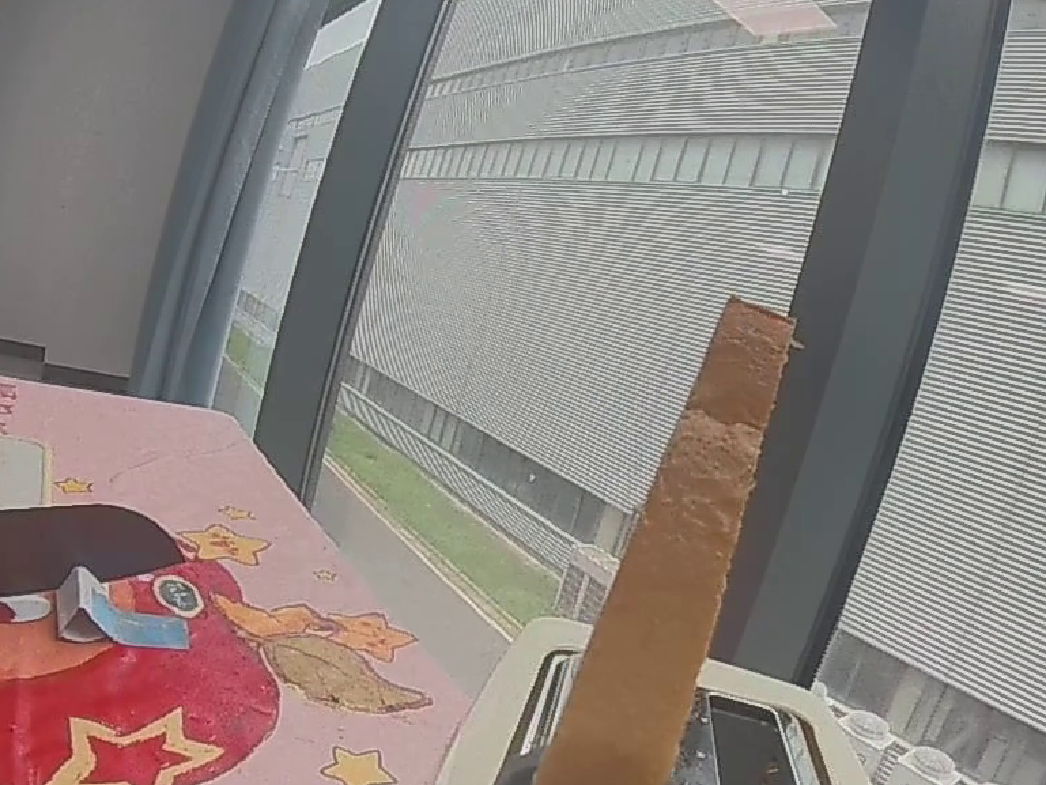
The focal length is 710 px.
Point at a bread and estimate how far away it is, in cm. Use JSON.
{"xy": [608, 766], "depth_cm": 6.9}
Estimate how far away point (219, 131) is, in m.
2.214
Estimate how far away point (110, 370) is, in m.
3.243
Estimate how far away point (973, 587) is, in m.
0.590
